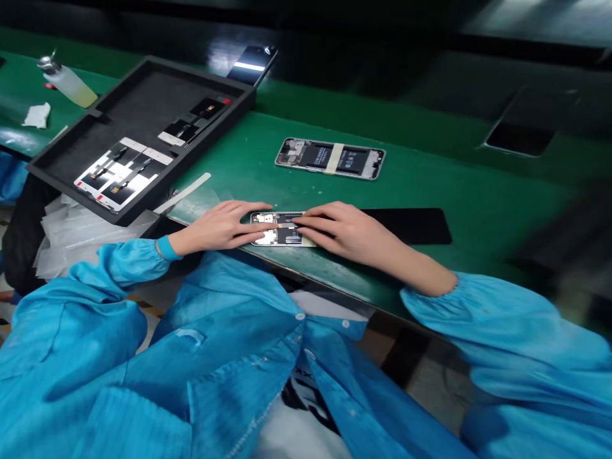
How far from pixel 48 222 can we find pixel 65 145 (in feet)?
1.033

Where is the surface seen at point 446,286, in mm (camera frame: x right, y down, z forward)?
(142, 83, 307)

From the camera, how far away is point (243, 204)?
0.984 feet

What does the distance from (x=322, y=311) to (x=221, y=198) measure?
1.391 feet

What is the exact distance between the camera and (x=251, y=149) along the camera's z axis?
372 millimetres

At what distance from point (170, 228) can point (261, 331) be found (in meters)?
0.280

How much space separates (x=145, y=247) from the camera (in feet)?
0.800

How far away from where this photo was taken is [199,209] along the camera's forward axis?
32.2 cm

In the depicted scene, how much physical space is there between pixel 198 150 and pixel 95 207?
9.76 inches

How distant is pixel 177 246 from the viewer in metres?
0.259

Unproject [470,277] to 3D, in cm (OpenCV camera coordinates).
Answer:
(17.3, 7.3, 33.1)

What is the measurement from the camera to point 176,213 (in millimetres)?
313

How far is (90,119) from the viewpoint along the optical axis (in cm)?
27.3

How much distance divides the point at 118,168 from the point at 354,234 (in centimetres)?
42.3

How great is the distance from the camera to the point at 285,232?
34.2 cm

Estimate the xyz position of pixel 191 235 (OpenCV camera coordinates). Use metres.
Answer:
(-0.168, 0.014, 0.271)

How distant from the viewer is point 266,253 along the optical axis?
33.8 cm
